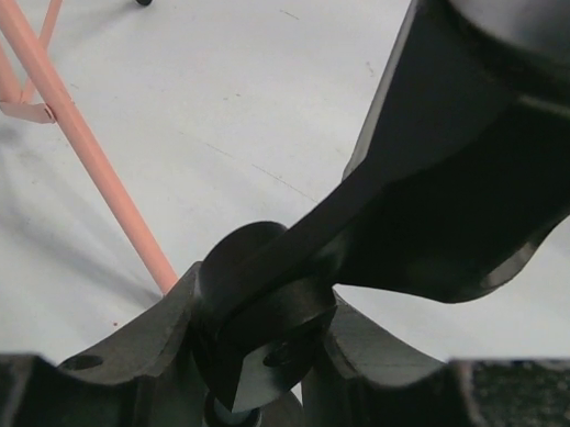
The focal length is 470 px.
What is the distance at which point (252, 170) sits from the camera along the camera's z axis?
1.291ft

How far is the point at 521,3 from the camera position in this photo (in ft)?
0.21

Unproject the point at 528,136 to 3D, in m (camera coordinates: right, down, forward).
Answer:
(0.034, -0.011, 0.067)

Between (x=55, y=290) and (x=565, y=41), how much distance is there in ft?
1.09

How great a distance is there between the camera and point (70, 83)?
428 mm

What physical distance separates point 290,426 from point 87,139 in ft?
0.67

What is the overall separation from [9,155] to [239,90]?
20.8cm

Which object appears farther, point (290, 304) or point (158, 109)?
point (158, 109)

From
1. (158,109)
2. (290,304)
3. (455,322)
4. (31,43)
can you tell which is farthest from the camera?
(158,109)

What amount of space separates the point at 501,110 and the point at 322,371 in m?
0.05

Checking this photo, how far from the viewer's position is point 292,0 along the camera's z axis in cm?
53.2

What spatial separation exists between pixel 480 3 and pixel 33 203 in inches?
14.34

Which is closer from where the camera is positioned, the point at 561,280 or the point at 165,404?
the point at 165,404

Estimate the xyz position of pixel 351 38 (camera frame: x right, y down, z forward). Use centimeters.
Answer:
(7.0, -18.5, 50.4)

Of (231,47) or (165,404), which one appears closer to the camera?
(165,404)

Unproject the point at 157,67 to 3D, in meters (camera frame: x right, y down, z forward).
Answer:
(-0.124, -0.141, 0.452)

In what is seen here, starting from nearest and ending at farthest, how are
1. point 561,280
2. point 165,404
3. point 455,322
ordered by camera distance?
point 165,404 < point 455,322 < point 561,280

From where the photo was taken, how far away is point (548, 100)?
63 millimetres

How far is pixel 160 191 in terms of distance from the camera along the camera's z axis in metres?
0.37

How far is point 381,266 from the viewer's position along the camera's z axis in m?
0.10

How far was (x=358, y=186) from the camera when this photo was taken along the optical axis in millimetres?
84

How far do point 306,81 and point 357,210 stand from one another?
397 millimetres

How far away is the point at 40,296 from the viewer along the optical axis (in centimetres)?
31.5
